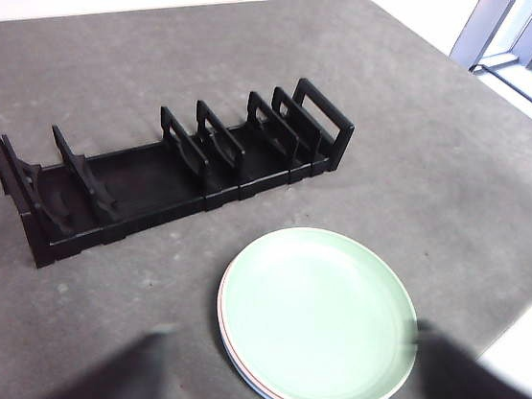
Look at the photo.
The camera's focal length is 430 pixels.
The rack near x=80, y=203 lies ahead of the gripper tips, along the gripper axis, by 35.5 cm.
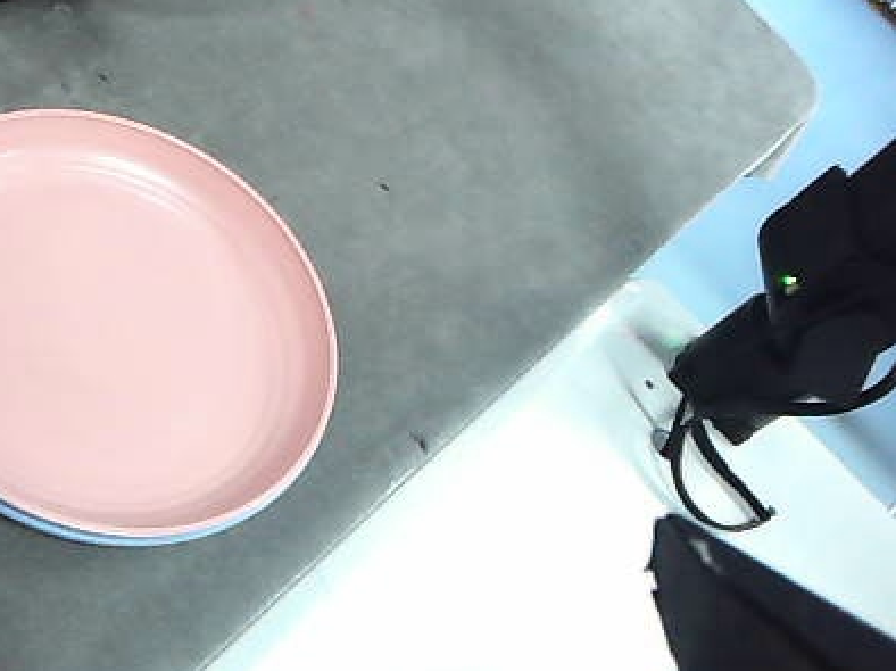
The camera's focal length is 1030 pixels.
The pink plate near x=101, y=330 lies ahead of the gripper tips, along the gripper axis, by 31.1 cm.
